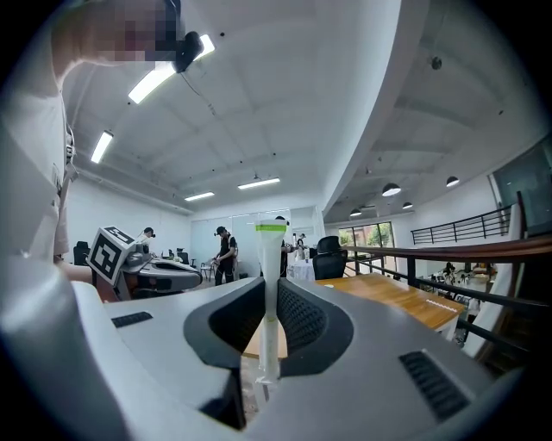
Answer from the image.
For this photo, is pixel column 392, row 174 or pixel column 284, row 149 closer to the camera?
A: pixel column 392, row 174
B: pixel column 284, row 149
Answer:
B: pixel column 284, row 149
For this photo, is pixel column 331, row 188 or pixel column 224, row 172 closer to the camera?
A: pixel column 224, row 172
B: pixel column 331, row 188
Answer:
B: pixel column 331, row 188
Range to pixel column 163, row 177?
A: 6 ft
B: 13 ft
Answer:
B: 13 ft
How far is pixel column 166, row 229 from me, looking through this camera?
A: 14 ft
B: 9 ft
C: 23 ft
Answer:
A: 14 ft
What's the depth to pixel column 229, row 160?
A: 9 ft
B: 12 ft
Answer:
B: 12 ft
